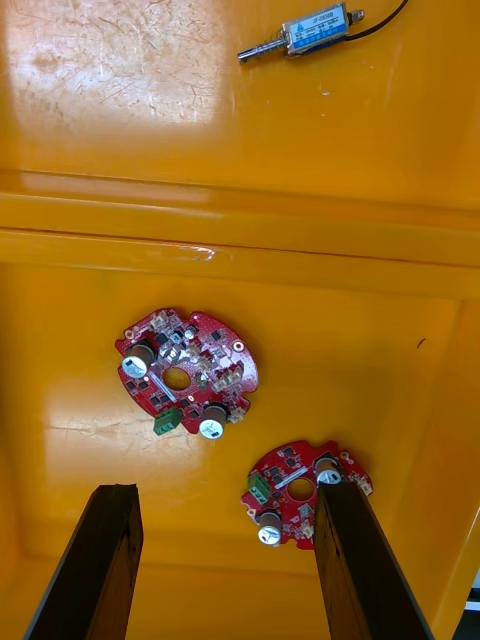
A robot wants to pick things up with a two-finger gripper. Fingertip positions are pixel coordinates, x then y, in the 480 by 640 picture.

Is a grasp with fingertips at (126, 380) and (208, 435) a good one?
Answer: Yes

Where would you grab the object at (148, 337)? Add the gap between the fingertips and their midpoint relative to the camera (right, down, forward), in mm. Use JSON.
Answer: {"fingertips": [[151, 423], [266, 364]], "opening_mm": 90, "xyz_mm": [-16, 56, 261]}

